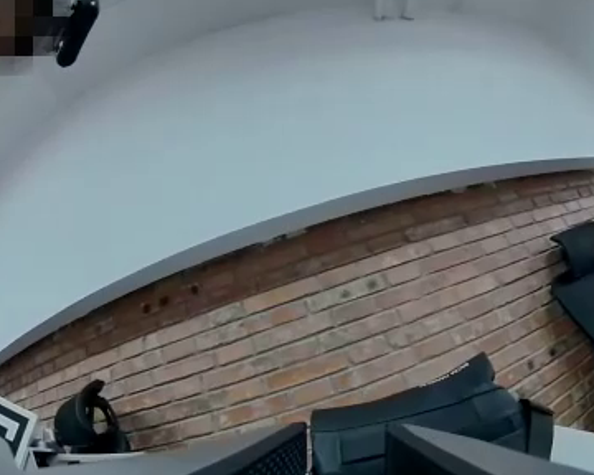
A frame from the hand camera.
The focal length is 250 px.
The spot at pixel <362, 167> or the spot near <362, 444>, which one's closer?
the spot near <362, 444>
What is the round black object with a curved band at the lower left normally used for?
Probably listening to audio, as it looks like headphones.
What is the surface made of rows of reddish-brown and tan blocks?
It is a brick wall.
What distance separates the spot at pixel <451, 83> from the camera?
918 mm
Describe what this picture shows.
A tilted view of a room shows a large pale surface above a brick wall, with a dark padded item at the bottom, another dark object at the right edge, and a round black object at the lower left.
